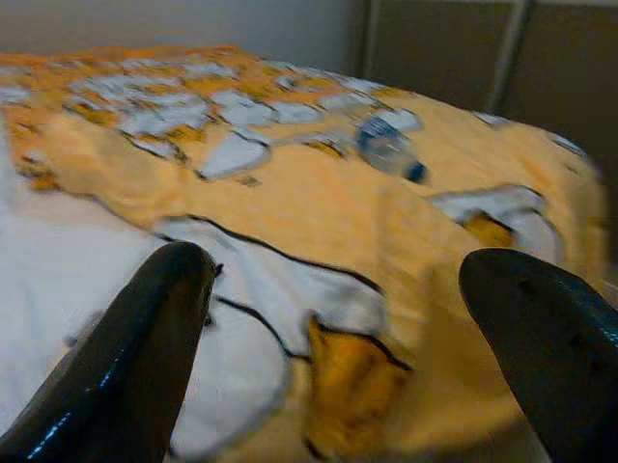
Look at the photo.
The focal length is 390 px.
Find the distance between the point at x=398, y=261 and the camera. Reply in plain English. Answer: It's roughly 38.3 centimeters from the lens.
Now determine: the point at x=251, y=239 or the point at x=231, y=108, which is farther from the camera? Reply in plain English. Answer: Farther: the point at x=231, y=108
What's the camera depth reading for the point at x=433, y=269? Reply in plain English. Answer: Roughly 38.7 centimeters from the viewpoint.
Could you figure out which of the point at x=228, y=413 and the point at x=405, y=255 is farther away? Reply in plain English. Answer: I'd go with the point at x=405, y=255.
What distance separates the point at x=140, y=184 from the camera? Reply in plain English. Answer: I'd estimate 42.9 centimeters.
